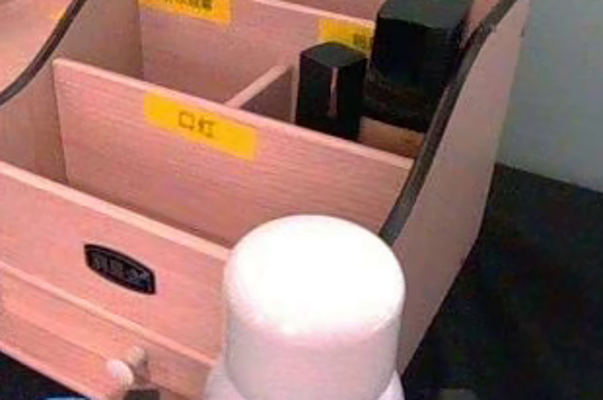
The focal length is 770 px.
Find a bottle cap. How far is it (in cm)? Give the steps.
Pixel: (314, 282)
Edge pixels: (228, 318), (399, 318)
Size in the image = 399 - 228 = 171 px
Real size ~ 3.5 cm
Distance from the camera = focal length * real size / size in the image = 770 * 3.5 / 171 = 15.8 cm
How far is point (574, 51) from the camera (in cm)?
41.4
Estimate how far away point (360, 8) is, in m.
0.359
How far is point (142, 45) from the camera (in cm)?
36.8
